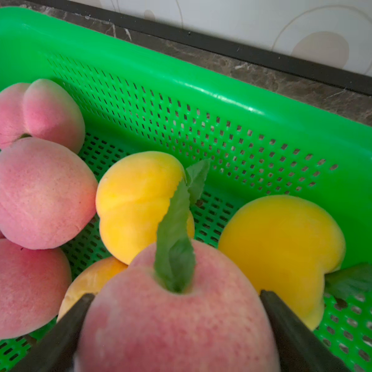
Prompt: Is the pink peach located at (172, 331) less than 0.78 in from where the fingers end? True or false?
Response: False.

